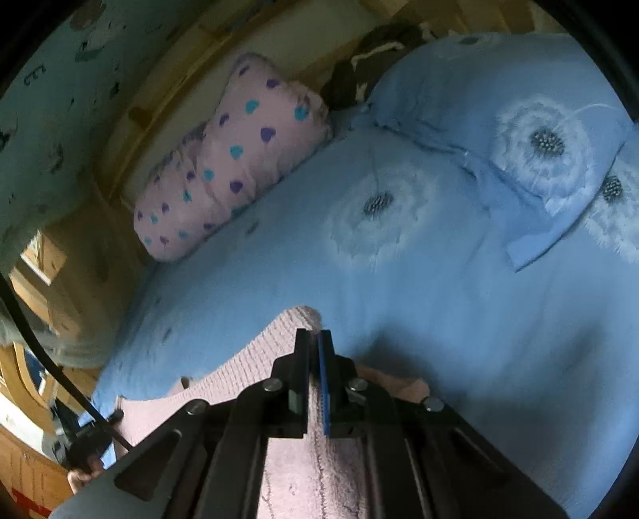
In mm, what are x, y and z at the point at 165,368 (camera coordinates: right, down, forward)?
(-324, 214, 451)

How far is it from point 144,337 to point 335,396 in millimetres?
895

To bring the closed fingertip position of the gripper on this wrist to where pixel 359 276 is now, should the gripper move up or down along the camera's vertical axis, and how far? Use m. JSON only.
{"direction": "up", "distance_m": 0.034}

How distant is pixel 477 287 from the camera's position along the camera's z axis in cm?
15.8

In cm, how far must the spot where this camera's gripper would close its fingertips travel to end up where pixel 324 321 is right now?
12.4

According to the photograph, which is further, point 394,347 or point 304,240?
point 304,240

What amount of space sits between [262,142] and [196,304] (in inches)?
17.71

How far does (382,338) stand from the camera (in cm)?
19.3

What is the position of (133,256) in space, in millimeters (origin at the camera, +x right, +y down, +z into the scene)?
(-1147, -112, 1299)

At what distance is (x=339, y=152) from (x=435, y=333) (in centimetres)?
51.0

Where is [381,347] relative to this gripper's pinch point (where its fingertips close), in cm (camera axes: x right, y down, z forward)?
(5.8, 2.5, 6.0)

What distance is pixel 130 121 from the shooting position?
2.828ft

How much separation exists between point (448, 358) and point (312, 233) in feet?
0.923

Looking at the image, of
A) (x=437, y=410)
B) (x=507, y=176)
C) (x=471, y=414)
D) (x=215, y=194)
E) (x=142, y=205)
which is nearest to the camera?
(x=437, y=410)

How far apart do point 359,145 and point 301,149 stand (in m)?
0.193

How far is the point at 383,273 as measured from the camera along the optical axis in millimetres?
235

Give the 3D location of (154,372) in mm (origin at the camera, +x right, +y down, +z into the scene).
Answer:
(-379, 242, 476)

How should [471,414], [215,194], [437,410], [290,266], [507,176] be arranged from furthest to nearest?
[215,194] → [290,266] → [507,176] → [471,414] → [437,410]

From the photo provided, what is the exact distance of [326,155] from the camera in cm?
59.2

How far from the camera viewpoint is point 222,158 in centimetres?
61.8

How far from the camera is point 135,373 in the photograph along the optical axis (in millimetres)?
572

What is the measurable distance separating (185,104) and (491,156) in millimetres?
1361

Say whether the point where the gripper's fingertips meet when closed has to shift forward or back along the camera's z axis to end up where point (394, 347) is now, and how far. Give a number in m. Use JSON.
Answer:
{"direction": "forward", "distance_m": 0.052}

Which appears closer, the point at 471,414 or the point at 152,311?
the point at 471,414

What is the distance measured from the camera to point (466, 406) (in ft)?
0.382

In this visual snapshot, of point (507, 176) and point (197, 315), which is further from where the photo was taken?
point (197, 315)

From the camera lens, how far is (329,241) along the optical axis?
333mm
